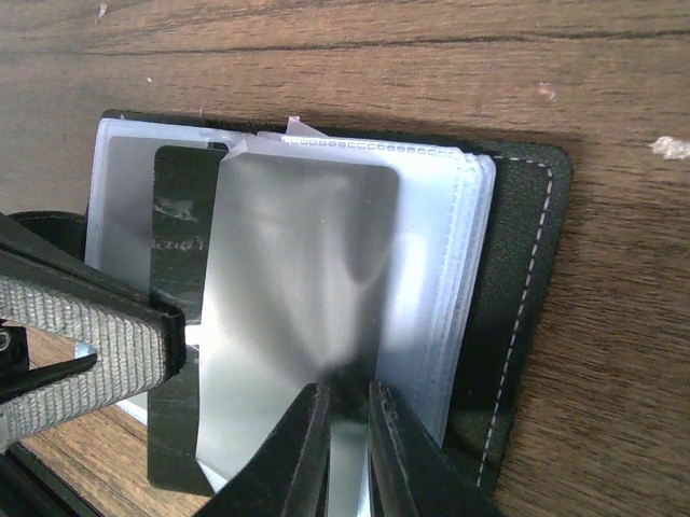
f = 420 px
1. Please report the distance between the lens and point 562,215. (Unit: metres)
0.078 metres or so.
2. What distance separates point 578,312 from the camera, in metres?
Depth: 0.081 metres.
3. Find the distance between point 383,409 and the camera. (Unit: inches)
Looks like 3.1 inches.
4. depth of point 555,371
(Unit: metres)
0.084 metres or so.
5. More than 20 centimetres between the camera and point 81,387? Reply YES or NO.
NO
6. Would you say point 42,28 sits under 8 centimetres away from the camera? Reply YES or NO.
NO
